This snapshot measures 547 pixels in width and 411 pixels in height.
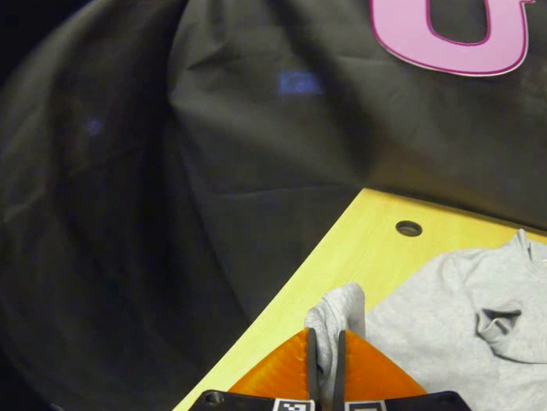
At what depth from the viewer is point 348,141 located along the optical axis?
48.6 cm

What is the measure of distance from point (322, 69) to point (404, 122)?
7.74 inches

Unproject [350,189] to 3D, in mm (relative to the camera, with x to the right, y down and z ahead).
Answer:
(172, -42, 547)

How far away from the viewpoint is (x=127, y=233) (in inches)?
19.61

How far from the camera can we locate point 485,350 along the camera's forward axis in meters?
0.168

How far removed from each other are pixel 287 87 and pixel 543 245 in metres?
0.642

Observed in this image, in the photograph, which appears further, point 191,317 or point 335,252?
point 191,317

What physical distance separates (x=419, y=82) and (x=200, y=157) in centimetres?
51.3

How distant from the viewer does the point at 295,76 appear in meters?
0.438

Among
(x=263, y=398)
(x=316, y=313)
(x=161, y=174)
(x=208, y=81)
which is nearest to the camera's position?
(x=263, y=398)

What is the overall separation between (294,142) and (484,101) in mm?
398

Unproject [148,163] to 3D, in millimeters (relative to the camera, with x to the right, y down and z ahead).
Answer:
(-293, -114, 526)

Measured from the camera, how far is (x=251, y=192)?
620 millimetres

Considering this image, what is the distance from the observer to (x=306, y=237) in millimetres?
650

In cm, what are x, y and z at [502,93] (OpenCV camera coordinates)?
(38.6, -25.3, 26.6)

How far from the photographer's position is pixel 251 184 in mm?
607

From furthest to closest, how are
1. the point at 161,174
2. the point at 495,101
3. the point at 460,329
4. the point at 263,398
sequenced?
the point at 161,174
the point at 495,101
the point at 460,329
the point at 263,398

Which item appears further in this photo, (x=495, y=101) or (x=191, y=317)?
(x=191, y=317)

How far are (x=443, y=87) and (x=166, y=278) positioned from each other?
79.7cm

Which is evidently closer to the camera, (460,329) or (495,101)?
(460,329)

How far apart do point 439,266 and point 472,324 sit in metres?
0.126

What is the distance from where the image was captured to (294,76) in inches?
17.22

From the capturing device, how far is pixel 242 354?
251 mm
